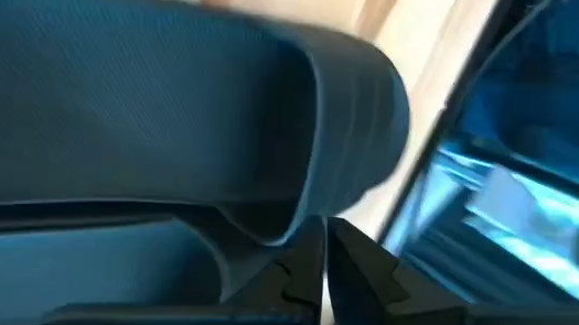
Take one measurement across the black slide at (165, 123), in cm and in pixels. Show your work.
Physical size: about 8.5 cm
Edge pixels: (156, 201), (181, 2)
Size in the image = sqrt((181 - 156)^2 + (201 - 2)^2) = 201 px
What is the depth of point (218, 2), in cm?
16.0
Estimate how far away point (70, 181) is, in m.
0.136
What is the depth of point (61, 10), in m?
0.112
